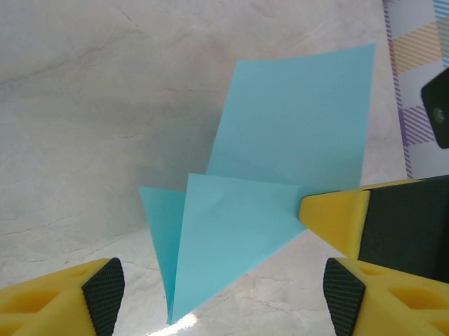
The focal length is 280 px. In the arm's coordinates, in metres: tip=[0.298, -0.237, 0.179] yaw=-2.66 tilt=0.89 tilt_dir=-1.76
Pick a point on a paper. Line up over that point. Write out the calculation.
Paper: pixel (289, 143)
Spot straight below the gripper: (98, 245)
Gap right in the image ~ 0.083 m
Gap up in the image ~ 0.067 m
Image right, in the arm's axes = (cos(yaw), sin(yaw)) = (cos(-2.66), sin(-2.66)) = (-0.886, -0.463)
Image up, in the arm's axes = (-sin(yaw), cos(yaw)) = (0.463, -0.886)
Move = gap right * image right + gap up * image up = 0.083 * (-0.886, -0.463) + 0.067 * (0.463, -0.886) = (-0.043, -0.098) m
Goal = tip + move = (0.298, -0.237) + (-0.043, -0.098) = (0.255, -0.335) m
Length of the move = sqrt((-0.043)**2 + (-0.098)**2) = 0.107 m
Already lined up (within 0.02 m)? 0.107 >= 0.02, so no
